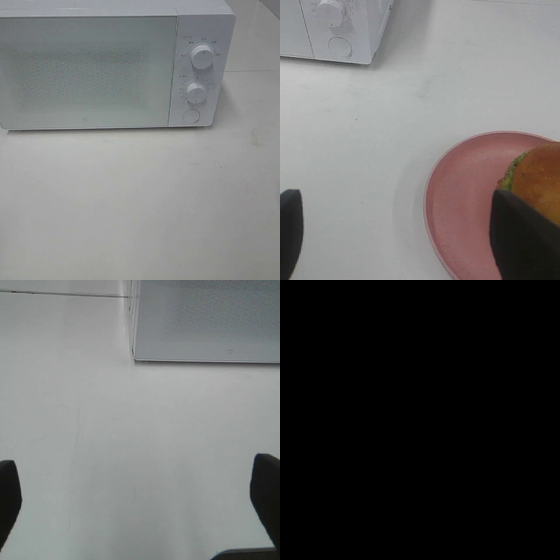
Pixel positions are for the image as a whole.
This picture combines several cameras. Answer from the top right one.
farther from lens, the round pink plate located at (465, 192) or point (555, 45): point (555, 45)
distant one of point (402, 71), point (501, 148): point (402, 71)
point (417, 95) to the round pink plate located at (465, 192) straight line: 174 millimetres
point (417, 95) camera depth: 502 millimetres
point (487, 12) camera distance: 649 millimetres
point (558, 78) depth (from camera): 537 millimetres
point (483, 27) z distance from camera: 618 millimetres
